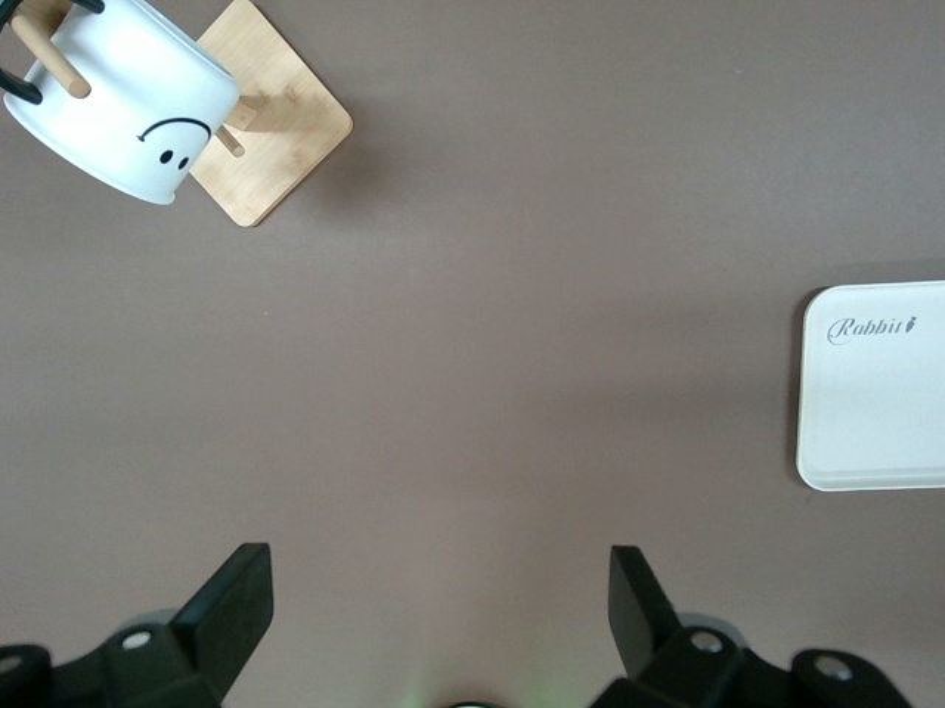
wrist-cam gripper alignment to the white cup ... left by 16 cm, up by 19 cm
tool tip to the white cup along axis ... 16 cm
